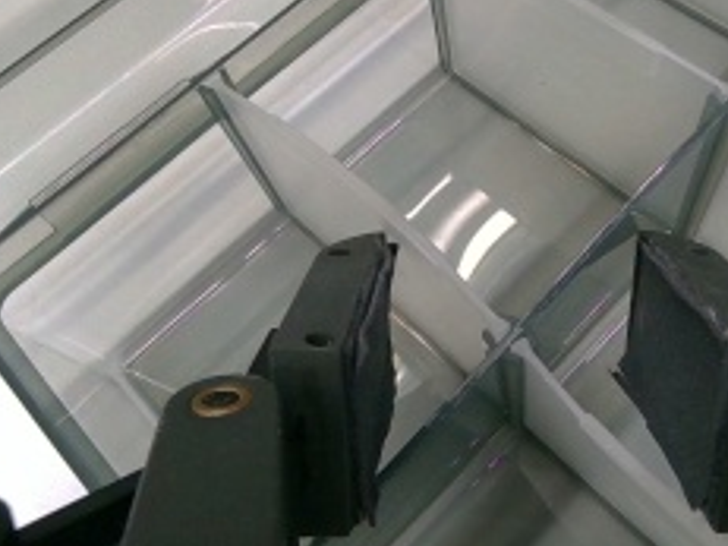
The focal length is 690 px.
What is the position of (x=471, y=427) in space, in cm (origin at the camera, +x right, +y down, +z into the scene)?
(1.6, 2.3, 10.0)

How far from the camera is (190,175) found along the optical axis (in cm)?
15.7

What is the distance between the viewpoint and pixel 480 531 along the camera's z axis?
0.369ft

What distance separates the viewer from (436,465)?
3.92 inches

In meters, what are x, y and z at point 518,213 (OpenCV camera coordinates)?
(0.032, -0.012, 0.137)

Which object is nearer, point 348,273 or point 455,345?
point 348,273

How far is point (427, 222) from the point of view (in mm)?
141

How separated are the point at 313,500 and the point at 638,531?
0.221 ft

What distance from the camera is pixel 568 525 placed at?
110mm

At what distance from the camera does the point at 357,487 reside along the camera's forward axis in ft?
0.220

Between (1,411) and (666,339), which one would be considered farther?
(1,411)

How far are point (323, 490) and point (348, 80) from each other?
0.375 ft

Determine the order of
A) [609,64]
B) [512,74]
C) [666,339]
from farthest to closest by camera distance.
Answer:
[512,74] > [609,64] > [666,339]

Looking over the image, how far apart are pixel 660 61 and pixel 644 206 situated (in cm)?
2.3

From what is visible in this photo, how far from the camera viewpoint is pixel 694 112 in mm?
99

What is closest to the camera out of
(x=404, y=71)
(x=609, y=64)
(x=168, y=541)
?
(x=168, y=541)

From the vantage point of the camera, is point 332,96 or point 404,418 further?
point 332,96

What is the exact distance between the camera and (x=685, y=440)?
72mm

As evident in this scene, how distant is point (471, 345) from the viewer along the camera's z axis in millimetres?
112

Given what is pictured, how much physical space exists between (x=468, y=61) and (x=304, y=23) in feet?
0.136

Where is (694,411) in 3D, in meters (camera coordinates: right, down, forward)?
(0.035, 0.015, 0.069)

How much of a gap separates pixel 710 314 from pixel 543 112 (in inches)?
3.10

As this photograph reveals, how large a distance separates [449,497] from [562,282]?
0.048 m
